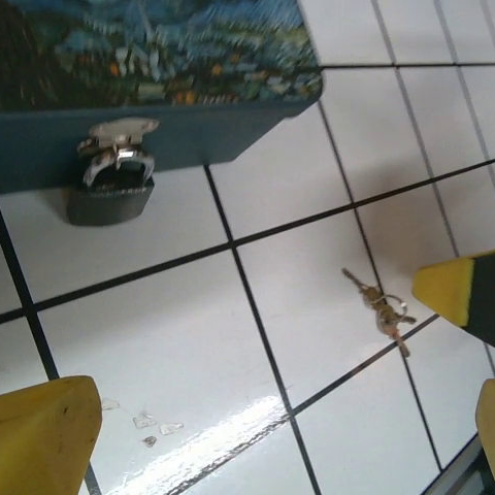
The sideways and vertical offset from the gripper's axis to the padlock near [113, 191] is 0.07 m left and 0.02 m up.
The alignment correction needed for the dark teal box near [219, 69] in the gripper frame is 0.02 m left and 0.07 m up.
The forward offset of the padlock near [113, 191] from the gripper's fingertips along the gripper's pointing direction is 0.09 m.
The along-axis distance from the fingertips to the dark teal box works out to 0.09 m.
